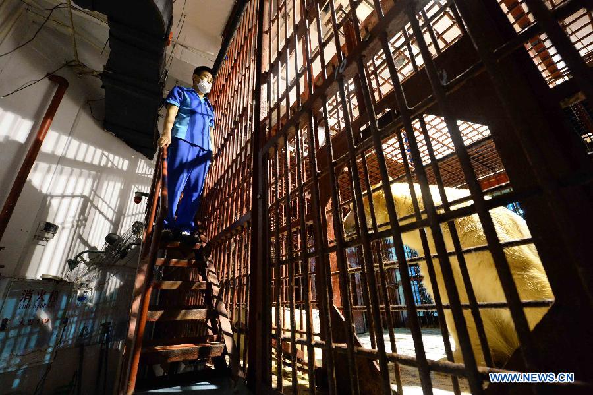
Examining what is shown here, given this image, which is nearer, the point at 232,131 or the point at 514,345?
the point at 514,345

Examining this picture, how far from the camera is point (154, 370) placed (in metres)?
4.44

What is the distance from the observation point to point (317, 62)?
15.7 ft

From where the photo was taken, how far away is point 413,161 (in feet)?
3.24

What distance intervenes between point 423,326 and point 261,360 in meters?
6.33

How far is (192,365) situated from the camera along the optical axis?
374 centimetres

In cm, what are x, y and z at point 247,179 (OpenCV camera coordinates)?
(-62, -22, 309)

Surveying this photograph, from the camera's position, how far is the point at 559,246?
68cm

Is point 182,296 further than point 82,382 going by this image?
No

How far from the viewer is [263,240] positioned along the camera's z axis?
2092mm

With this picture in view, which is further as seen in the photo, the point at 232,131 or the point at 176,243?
the point at 232,131

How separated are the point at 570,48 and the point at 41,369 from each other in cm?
760

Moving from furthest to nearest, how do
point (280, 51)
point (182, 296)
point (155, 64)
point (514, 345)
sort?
1. point (155, 64)
2. point (182, 296)
3. point (280, 51)
4. point (514, 345)

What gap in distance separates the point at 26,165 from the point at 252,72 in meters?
4.87

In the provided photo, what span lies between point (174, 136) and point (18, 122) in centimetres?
408

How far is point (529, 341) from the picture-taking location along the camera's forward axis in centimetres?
64

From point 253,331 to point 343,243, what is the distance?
1220 millimetres

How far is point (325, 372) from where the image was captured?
2.02 m

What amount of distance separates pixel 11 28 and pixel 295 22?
6093 millimetres

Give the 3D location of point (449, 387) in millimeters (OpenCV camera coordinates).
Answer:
(1089, 1349, 1743)

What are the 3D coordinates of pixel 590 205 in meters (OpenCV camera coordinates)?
(0.75, 0.02, 0.63)

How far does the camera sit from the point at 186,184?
11.4 ft

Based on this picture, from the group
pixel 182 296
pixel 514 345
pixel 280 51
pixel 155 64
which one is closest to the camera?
pixel 514 345
